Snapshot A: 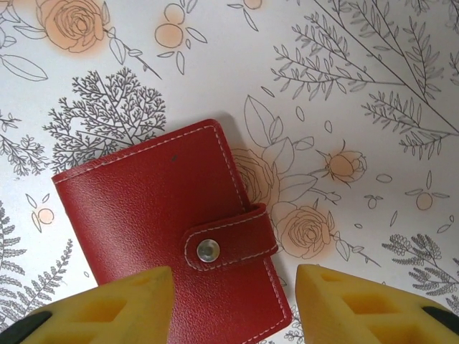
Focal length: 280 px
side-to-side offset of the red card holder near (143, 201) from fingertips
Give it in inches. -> Left by 1.5 inches.
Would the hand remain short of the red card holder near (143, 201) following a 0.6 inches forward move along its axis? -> Yes.
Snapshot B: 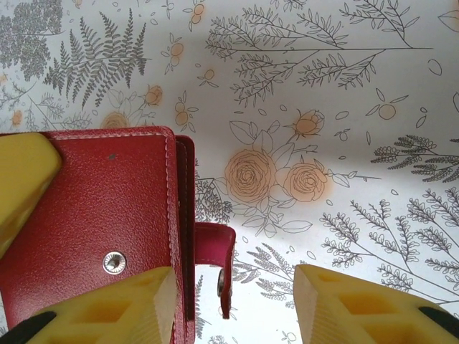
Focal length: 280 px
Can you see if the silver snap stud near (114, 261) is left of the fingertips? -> Yes.
